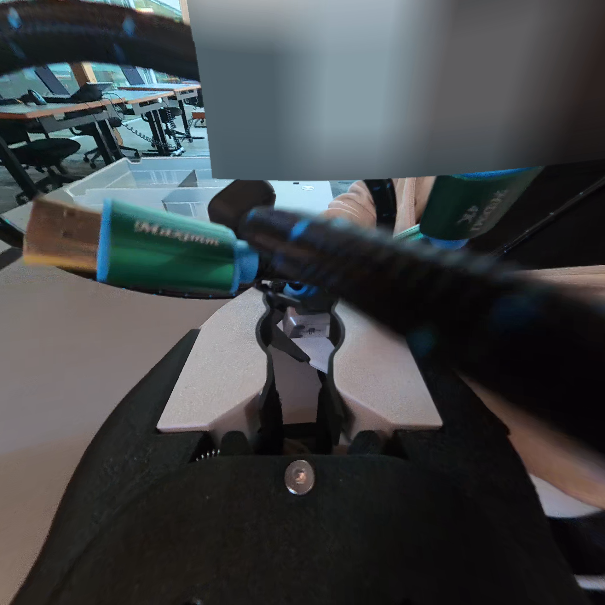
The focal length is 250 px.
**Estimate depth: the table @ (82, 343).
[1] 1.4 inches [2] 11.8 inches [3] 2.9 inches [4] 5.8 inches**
2

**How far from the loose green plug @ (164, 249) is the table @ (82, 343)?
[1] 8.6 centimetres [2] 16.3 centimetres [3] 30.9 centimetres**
3

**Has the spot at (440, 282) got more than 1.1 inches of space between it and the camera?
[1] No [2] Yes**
2

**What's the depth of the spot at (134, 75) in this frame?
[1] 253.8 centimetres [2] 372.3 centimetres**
2

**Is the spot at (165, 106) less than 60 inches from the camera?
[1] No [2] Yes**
1

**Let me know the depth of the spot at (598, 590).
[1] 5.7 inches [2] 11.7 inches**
1

